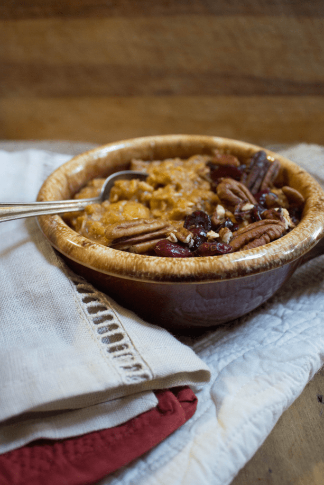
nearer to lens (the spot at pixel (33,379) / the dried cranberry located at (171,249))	The spot at pixel (33,379)
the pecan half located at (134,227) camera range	24 centimetres
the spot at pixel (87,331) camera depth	21 centimetres
